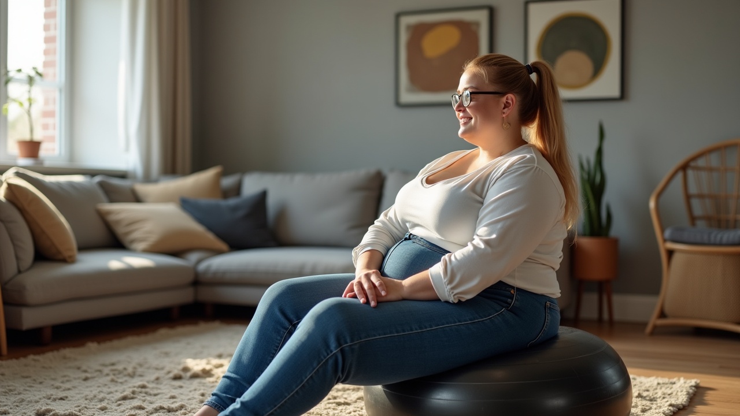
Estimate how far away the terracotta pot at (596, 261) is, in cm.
389.8
